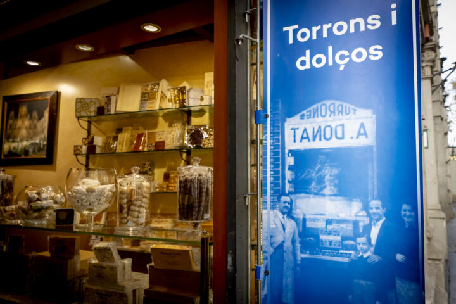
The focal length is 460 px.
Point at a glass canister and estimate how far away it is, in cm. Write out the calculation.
Location: (133, 200)
Edge pixels: (130, 230), (136, 166)
Apparent size = sqrt((136 - 130)^2 + (230 - 166)^2) = 64 px
Real size: about 26.8 cm
Distance from the camera = focal length * real size / apparent size = 460 * 26.8 / 64 = 192.6 cm
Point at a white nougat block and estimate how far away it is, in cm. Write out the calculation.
Location: (107, 271)
Edge pixels: (88, 269), (130, 273)
Apparent size = sqrt((130 - 88)^2 + (273 - 269)^2) = 42 px
Real size: about 17.7 cm
Distance from the camera = focal length * real size / apparent size = 460 * 17.7 / 42 = 193.9 cm
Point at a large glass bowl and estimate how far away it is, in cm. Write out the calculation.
Location: (90, 192)
Edge pixels: (87, 229), (92, 168)
Apparent size = sqrt((92 - 87)^2 + (229 - 168)^2) = 61 px
Real size: about 26.7 cm
Distance from the camera = focal length * real size / apparent size = 460 * 26.7 / 61 = 201.3 cm
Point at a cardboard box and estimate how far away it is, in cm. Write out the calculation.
Location: (175, 280)
Edge pixels: (149, 275), (199, 285)
Apparent size = sqrt((199 - 149)^2 + (285 - 275)^2) = 51 px
Real size: about 20.2 cm
Distance from the camera = focal length * real size / apparent size = 460 * 20.2 / 51 = 182.2 cm
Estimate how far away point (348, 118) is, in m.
1.653
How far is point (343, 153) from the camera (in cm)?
165.6
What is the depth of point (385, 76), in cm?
161.4
